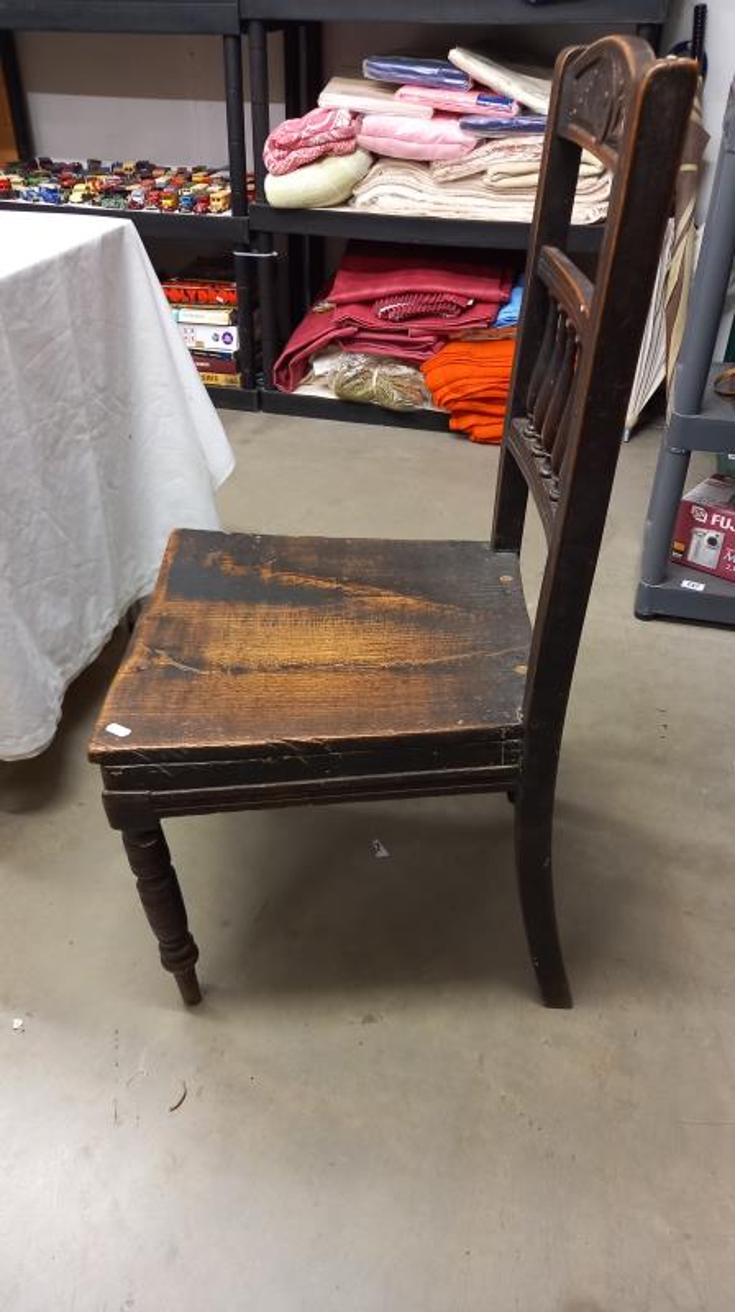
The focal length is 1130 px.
Operator: Which would need a longer box to fit in, the chair backrest at (584,332) or the cream folded linen at (463,195)?
Robot: The chair backrest, at its longest.
Operator: Where along the depth axis is the chair foot at (540,902), counting from the camera (centimetres)?
Robot: About 111cm.
Operator: Okay, and how long is the red folded blanket at (392,330) (centimetres)?
Robot: I'd say 51cm.
Operator: Judging by the image, how wide do you think the chair foot at (540,902) is (centimetres)?
Robot: 3cm, roughly.
Operator: In this image, which is closer: the chair backrest at (584,332) or the cream folded linen at (463,195)?
Robot: The chair backrest is nearer the lens.
Operator: Estimate the camera's range to the red folded blanket at (392,330). (Unit: centimetres)
Robot: That's 230cm.
